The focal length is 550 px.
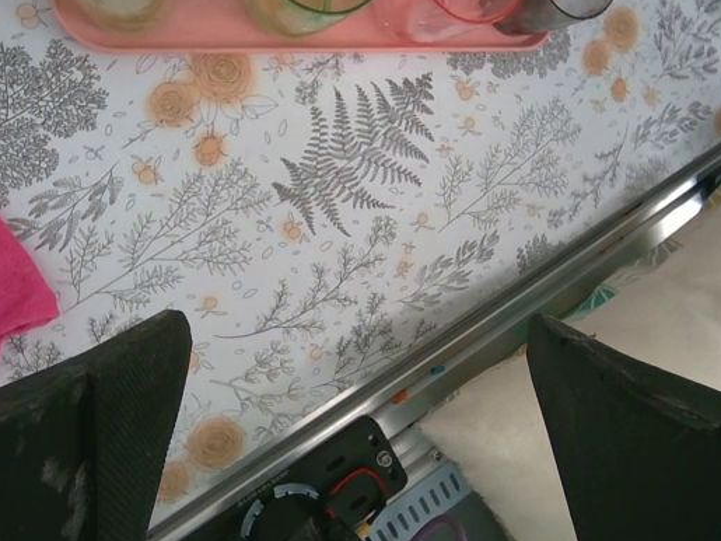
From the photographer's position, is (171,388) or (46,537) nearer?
(46,537)

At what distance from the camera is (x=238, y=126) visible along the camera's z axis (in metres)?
0.384

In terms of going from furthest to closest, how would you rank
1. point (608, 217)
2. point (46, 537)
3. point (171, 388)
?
1. point (608, 217)
2. point (171, 388)
3. point (46, 537)

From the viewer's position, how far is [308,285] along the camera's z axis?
0.415m

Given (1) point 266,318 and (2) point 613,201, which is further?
(2) point 613,201

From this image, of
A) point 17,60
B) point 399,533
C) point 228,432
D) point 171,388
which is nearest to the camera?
point 171,388

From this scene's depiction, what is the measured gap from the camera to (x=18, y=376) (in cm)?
35.2

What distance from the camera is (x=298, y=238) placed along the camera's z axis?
1.340 feet

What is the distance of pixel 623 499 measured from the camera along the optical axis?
9.7 centimetres

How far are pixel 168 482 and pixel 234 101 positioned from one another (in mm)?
275

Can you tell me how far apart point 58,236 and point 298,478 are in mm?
244

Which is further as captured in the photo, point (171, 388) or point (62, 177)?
point (62, 177)

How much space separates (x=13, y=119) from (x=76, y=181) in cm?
5.1

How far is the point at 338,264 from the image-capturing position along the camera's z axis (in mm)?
422

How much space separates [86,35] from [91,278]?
0.511 ft

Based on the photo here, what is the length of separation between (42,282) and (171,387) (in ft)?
0.832

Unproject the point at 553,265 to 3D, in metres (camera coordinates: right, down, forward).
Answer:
(0.173, -0.005, 0.495)

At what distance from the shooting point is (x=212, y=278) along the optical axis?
0.389 m

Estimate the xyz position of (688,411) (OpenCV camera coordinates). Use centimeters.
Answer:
(4.9, 2.1, 8.2)

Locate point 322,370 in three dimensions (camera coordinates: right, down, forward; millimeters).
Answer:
(-29, 77, 426)

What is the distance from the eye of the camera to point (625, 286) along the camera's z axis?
427mm

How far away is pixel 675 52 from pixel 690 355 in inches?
12.41

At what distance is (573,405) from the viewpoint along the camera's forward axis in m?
0.118
